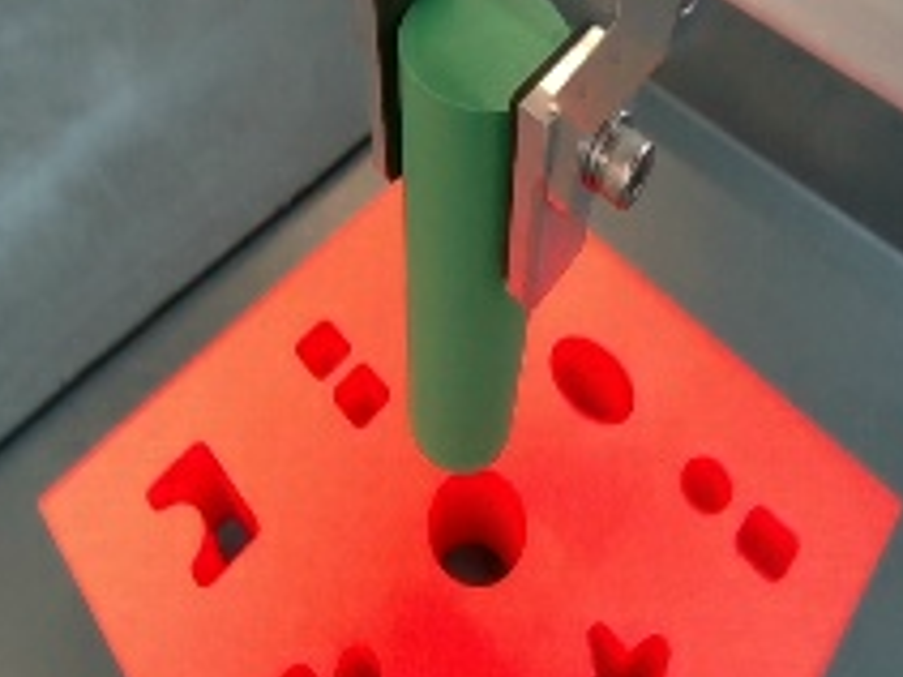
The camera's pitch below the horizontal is 53 deg.
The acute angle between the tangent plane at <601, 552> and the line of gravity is 89 deg.
